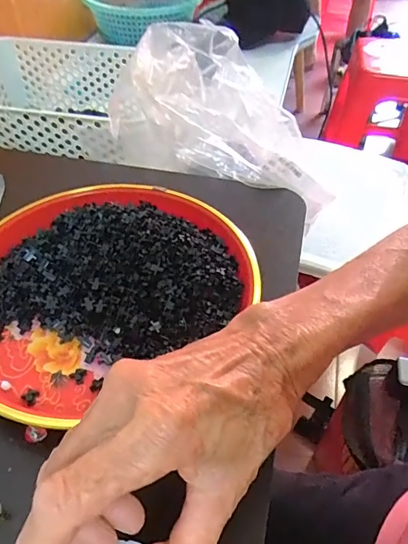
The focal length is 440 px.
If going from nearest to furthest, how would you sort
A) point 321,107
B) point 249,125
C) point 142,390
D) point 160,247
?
point 142,390 < point 160,247 < point 249,125 < point 321,107

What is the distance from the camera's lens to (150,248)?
329 millimetres

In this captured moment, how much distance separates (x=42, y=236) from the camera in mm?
343

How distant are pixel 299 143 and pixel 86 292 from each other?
2.675 ft

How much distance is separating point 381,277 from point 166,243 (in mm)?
152

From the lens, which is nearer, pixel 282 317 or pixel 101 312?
pixel 282 317

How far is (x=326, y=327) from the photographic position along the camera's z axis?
218 millimetres

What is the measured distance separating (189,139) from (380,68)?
46.66 inches

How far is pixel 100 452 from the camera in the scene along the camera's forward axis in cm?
15.8

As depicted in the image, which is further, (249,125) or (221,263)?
(249,125)

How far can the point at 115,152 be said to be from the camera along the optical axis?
556 millimetres

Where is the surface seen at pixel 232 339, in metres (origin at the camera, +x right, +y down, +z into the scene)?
(0.014, 0.032, 0.212)

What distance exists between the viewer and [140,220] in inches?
13.56

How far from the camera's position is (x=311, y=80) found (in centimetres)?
230.7

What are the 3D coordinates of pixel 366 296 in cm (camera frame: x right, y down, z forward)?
(8.6, 1.3, 23.7)

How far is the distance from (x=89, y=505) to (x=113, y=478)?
0.011 meters

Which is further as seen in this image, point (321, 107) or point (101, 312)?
point (321, 107)

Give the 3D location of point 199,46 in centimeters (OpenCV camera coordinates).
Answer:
(-0.4, -24.8, 49.4)

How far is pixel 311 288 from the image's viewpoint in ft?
0.827

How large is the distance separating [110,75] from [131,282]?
50.0 cm

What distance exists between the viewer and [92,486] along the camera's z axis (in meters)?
0.152

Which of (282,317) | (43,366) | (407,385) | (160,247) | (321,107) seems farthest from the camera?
(321,107)

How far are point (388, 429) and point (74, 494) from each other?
2.243 feet
